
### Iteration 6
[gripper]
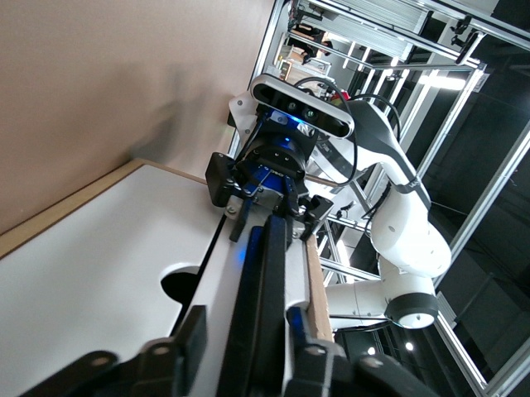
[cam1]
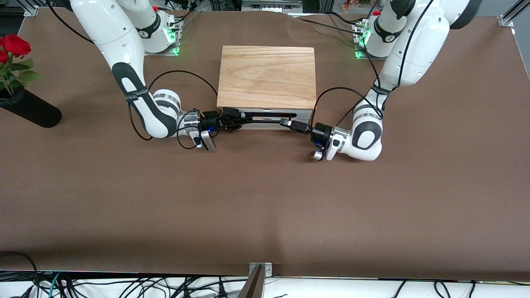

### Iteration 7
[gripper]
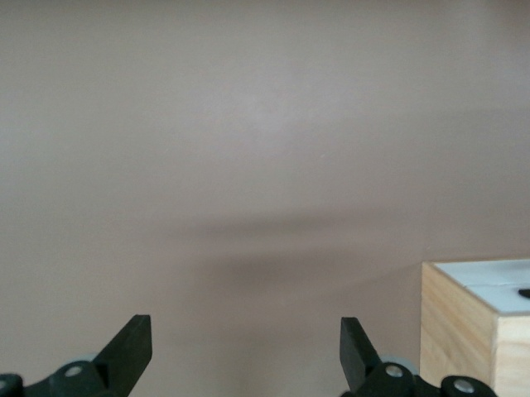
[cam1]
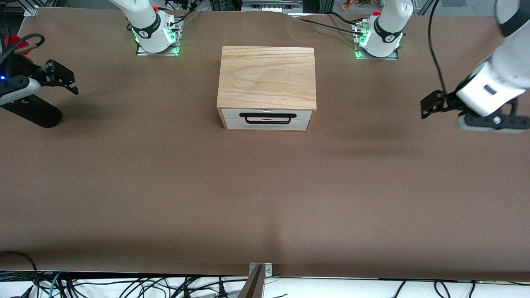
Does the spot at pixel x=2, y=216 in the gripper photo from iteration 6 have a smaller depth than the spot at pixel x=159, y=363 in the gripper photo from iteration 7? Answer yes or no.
yes
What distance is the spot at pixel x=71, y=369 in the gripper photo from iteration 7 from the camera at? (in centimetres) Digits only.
10.5
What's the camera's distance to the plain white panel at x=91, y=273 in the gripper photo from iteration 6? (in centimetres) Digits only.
19.0
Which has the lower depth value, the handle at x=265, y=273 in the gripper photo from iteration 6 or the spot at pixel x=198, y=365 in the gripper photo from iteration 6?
spot at pixel x=198, y=365 in the gripper photo from iteration 6
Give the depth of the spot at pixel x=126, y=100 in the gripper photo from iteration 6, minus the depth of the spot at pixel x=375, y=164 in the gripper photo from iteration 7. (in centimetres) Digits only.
-27.0
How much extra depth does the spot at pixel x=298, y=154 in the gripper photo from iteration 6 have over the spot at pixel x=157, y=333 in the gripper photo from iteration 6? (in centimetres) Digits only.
15.5
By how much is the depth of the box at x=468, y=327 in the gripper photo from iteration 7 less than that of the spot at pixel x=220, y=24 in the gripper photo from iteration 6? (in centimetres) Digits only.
8.3
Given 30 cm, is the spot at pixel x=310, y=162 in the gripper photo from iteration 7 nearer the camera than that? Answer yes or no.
no
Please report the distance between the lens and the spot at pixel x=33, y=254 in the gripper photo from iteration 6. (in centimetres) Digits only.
18.8
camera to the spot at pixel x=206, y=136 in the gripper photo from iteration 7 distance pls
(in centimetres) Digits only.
56.0
